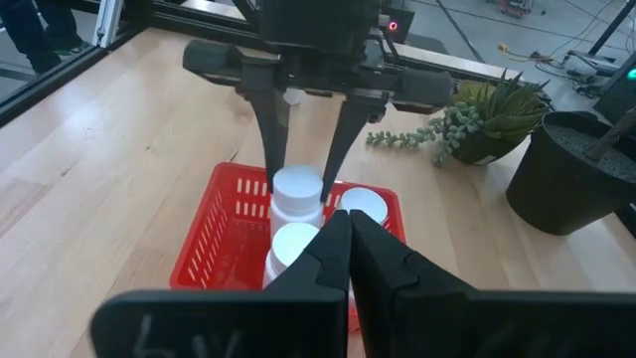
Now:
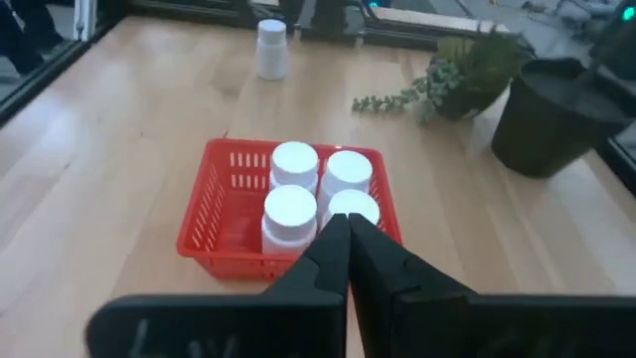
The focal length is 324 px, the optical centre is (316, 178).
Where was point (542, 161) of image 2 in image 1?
[560, 217]
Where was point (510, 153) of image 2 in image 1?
[526, 205]
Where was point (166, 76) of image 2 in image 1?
[180, 90]
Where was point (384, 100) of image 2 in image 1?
[399, 137]
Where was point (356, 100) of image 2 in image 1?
[370, 134]
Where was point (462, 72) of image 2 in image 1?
[482, 117]
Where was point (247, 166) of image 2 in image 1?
[254, 194]
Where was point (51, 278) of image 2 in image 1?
[26, 298]
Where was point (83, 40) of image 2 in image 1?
[102, 46]
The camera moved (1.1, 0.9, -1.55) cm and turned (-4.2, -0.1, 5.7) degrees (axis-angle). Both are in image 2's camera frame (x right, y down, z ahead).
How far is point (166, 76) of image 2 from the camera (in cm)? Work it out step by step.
In image 1: (180, 90)
Lens distortion: small
Without the rotation = (180, 90) rotated by (4.2, 0.1, -5.7) degrees = (168, 78)
Disparity in x = 168 − 166 = 2 px, too small to triangulate
Depth ≈ 44.0 cm
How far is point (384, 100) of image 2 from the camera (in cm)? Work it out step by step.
In image 1: (399, 137)
Lens distortion: small
Without the rotation = (399, 137) rotated by (4.2, 0.1, -5.7) degrees = (395, 104)
Disparity in x = 395 − 384 = 11 px
Pixels from centre = 395 − 316 = 79 px
Depth = (focal length × move right − pixels from centre × move ahead) / disparity = (324 × 1.1 − 79 × (-1.55)) / 11 = (356.4 − (-122.45)) / 11 = 478.85 / 11 = 43.5 cm
